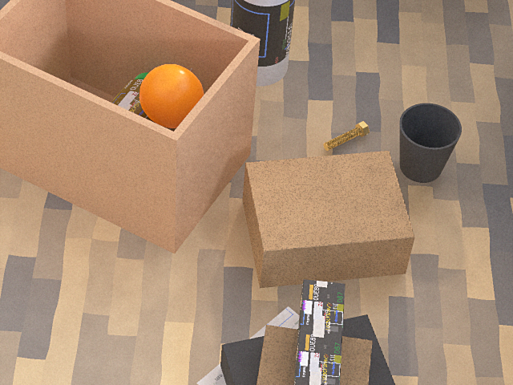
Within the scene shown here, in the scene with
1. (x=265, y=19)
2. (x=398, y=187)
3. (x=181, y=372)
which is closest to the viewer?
(x=181, y=372)

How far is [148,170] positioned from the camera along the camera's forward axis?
1.57m

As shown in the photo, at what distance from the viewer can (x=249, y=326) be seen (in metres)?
1.61

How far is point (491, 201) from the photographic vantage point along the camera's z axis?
1762 mm

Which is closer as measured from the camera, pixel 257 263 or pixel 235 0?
pixel 257 263

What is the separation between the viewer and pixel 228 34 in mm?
1629

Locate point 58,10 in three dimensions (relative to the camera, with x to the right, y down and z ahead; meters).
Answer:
(-0.266, -0.244, 1.741)

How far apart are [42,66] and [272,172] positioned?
14.12 inches

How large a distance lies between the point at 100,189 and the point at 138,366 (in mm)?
240

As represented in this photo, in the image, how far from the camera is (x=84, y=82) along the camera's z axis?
185.1 centimetres

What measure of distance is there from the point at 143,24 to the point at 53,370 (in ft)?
1.53

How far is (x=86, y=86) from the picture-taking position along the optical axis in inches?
72.81

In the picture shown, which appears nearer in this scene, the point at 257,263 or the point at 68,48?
the point at 257,263

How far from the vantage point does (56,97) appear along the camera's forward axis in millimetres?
1568

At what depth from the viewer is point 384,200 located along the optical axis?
1650 millimetres

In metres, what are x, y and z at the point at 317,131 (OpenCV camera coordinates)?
(0.085, -0.085, 1.824)

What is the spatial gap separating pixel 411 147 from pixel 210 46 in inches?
11.79
